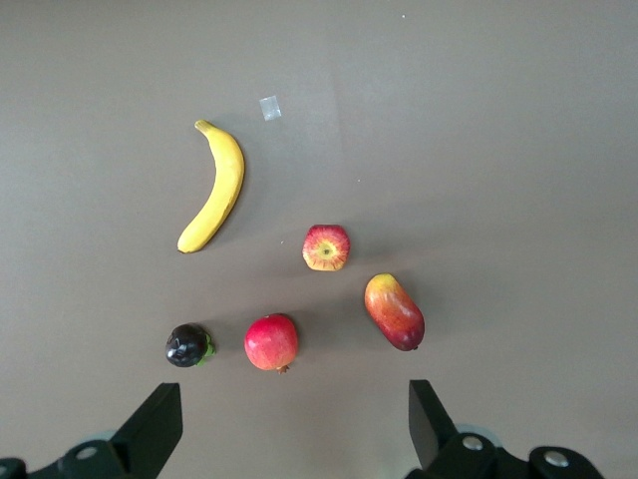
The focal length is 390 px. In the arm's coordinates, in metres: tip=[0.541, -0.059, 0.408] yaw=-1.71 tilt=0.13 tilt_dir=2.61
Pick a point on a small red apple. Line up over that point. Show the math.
Small red apple: pixel (326, 244)
Where the gripper would land: (327, 235)
Error right in the picture ≈ -0.001 m
Error up in the picture ≈ -0.012 m
Picture right, in the arm's axes = (cos(yaw), sin(yaw)) = (cos(-1.71), sin(-1.71)) = (-0.139, -0.990)
Picture up, in the arm's axes = (-sin(yaw), cos(yaw)) = (0.990, -0.139)
Move = error right * picture right + error up * picture up = -0.001 * (-0.139, -0.990) + (-0.012) * (0.990, -0.139) = (-0.012, 0.003) m
Goal = tip + move = (0.541, -0.059) + (-0.012, 0.003) = (0.529, -0.056) m
Length of the move = sqrt((-0.012)^2 + 0.003^2) = 0.012 m
Lined up before moving (within 0.02 m)? 0.012 < 0.02, so yes
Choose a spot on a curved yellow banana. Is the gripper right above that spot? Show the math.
Curved yellow banana: pixel (204, 225)
Where the gripper would land: (327, 235)
Error right in the picture ≈ -0.172 m
Error up in the picture ≈ 0.013 m
Picture right, in the arm's axes = (cos(yaw), sin(yaw)) = (cos(-1.71), sin(-1.71)) = (-0.139, -0.990)
Picture up, in the arm's axes = (-sin(yaw), cos(yaw)) = (0.990, -0.139)
Move = error right * picture right + error up * picture up = -0.172 * (-0.139, -0.990) + 0.013 * (0.990, -0.139) = (0.037, 0.168) m
Goal = tip + move = (0.541, -0.059) + (0.037, 0.168) = (0.578, 0.109) m
Length of the move = sqrt(0.037^2 + 0.168^2) = 0.172 m
Lined up (within 0.02 m)? 0.172 >= 0.02, so no
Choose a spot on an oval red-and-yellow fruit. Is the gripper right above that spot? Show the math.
Oval red-and-yellow fruit: pixel (393, 309)
Where the gripper would land: (327, 235)
Error right in the picture ≈ 0.090 m
Error up in the picture ≈ -0.108 m
Picture right, in the arm's axes = (cos(yaw), sin(yaw)) = (cos(-1.71), sin(-1.71)) = (-0.139, -0.990)
Picture up, in the arm's axes = (-sin(yaw), cos(yaw)) = (0.990, -0.139)
Move = error right * picture right + error up * picture up = 0.090 * (-0.139, -0.990) + (-0.108) * (0.990, -0.139) = (-0.119, -0.074) m
Goal = tip + move = (0.541, -0.059) + (-0.119, -0.074) = (0.422, -0.133) m
Length of the move = sqrt((-0.119)^2 + (-0.074)^2) = 0.140 m
Lined up (within 0.02 m)? 0.140 >= 0.02, so no
